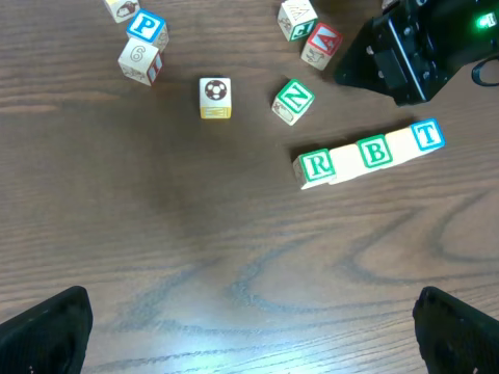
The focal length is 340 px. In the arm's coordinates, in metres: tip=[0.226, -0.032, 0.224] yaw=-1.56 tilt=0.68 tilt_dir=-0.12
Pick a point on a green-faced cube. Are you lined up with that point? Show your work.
Green-faced cube: pixel (313, 164)
Where the gripper would land, going straight down: (223, 276)
Error right in the image ≈ 0.081 m
Error up in the image ≈ 0.103 m
Image right, in the arm's axes = (cos(yaw), sin(yaw)) = (cos(-1.56), sin(-1.56)) = (0.011, -1.000)
Image up, in the arm's axes = (-sin(yaw), cos(yaw)) = (1.000, 0.011)
Move = error right × image right + error up × image up = 0.081 × (0.011, -1.000) + 0.103 × (1.000, 0.011) = (0.104, -0.080) m
Goal = tip + move = (0.226, -0.032) + (0.104, -0.080) = (0.330, -0.112) m
Distance to move = √(0.104² + (-0.080)²) = 0.131 m
Lined up (within 0.02 m)? 0.131 ≥ 0.02, so no
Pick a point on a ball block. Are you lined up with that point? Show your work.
Ball block: pixel (139, 60)
Where the gripper would land, going straight down: (223, 276)
Error right in the image ≈ -0.086 m
Error up in the image ≈ 0.201 m
Image right, in the arm's axes = (cos(yaw), sin(yaw)) = (cos(-1.56), sin(-1.56)) = (0.011, -1.000)
Image up, in the arm's axes = (-sin(yaw), cos(yaw)) = (1.000, 0.011)
Move = error right × image right + error up × image up = -0.086 × (0.011, -1.000) + 0.201 × (1.000, 0.011) = (0.200, 0.088) m
Goal = tip + move = (0.226, -0.032) + (0.200, 0.088) = (0.426, 0.056) m
Distance to move = √(0.200² + 0.088²) = 0.219 m
Lined up (within 0.02 m)? 0.219 ≥ 0.02, so no
